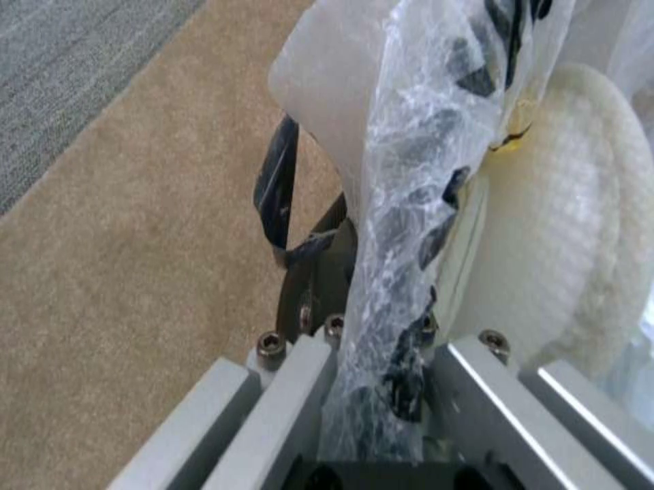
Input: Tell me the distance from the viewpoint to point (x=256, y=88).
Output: About 58.0 cm.
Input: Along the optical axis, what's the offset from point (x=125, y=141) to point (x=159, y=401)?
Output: About -9.7 cm.
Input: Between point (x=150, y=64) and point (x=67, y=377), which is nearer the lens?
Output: Point (x=67, y=377).
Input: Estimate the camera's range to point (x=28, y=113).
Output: About 43.8 cm.
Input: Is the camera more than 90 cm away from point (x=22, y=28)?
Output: No.
